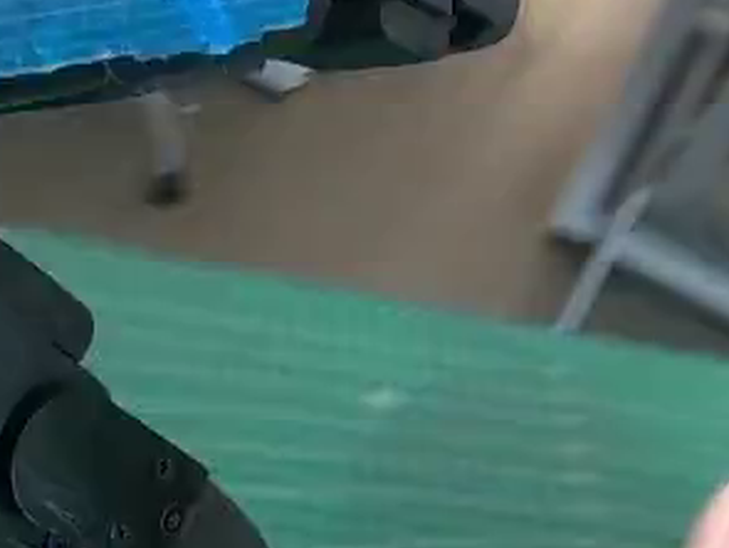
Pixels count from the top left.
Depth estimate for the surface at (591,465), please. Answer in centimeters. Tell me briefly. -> Maybe 41.5 cm.
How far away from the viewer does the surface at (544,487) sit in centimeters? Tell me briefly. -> About 40.0 cm from the camera.
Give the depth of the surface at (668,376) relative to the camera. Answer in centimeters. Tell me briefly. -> Depth: 46.8 cm.
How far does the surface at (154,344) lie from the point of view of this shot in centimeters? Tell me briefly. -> The depth is 39.6 cm.
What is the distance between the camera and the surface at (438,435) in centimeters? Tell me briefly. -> Roughly 40.3 cm from the viewpoint.
